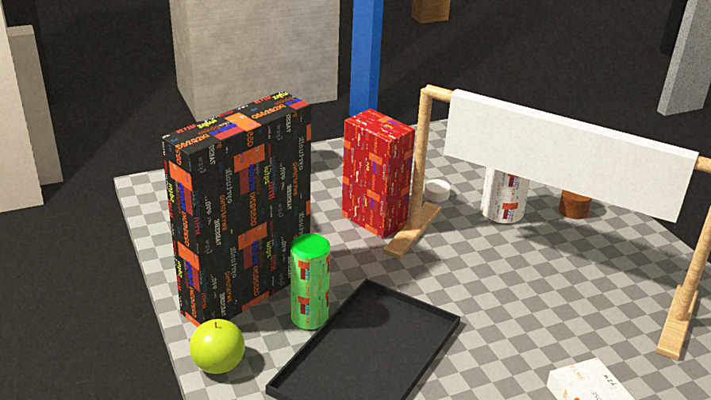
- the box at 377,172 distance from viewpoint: 4.0 feet
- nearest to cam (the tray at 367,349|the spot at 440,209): The tray at 367,349
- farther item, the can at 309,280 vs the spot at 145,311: The spot at 145,311
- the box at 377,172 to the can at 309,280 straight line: 0.8 feet
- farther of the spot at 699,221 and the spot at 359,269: The spot at 699,221
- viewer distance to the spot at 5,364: 6.5 feet
